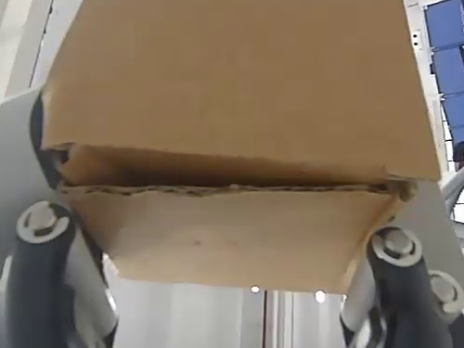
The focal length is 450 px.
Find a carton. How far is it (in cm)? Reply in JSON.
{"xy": [238, 79], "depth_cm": 9.2}
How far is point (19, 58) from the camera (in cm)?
483.9
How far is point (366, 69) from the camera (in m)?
0.09
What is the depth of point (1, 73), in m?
4.84
